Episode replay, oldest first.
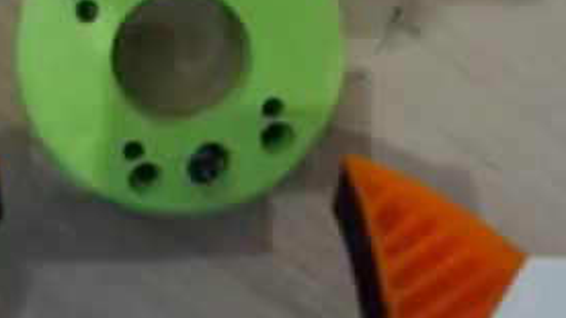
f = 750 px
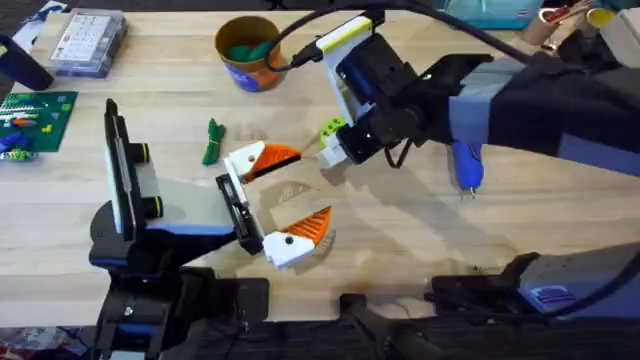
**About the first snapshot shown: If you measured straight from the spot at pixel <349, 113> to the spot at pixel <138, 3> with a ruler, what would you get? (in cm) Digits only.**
7.5

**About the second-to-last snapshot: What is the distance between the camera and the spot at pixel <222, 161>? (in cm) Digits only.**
21.1

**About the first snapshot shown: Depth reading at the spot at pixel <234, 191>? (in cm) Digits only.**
21.1

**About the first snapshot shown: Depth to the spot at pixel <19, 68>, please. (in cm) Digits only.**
19.2

